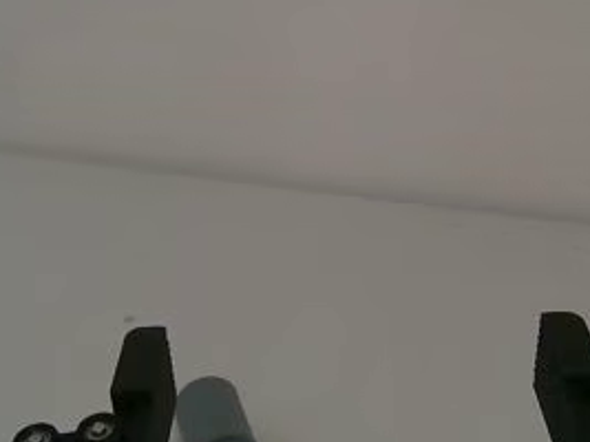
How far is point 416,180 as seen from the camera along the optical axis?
572 millimetres

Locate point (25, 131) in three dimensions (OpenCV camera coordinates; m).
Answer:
(-0.189, -0.063, 0.612)

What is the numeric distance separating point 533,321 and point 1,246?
300 mm

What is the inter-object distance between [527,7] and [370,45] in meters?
0.096

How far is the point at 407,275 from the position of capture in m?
0.488

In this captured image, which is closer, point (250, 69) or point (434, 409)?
point (434, 409)

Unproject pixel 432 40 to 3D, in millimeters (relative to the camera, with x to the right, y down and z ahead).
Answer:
(83, -109, 518)

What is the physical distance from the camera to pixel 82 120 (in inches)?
23.55

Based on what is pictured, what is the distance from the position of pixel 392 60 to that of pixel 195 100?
0.439 ft

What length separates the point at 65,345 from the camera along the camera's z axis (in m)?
0.437

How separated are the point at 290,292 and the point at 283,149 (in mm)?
137

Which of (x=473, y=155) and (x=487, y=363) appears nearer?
(x=487, y=363)

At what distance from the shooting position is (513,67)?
516 millimetres

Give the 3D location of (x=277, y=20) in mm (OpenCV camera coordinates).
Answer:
(-11, -124, 530)

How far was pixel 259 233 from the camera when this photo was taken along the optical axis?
0.517m

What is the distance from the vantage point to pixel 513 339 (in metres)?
0.448

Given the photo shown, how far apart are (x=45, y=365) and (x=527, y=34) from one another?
1.059 ft

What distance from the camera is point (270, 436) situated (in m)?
0.393

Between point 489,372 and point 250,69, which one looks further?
point 250,69

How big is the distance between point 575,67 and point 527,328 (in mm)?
164

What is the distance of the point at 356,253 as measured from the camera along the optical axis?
1.648 feet
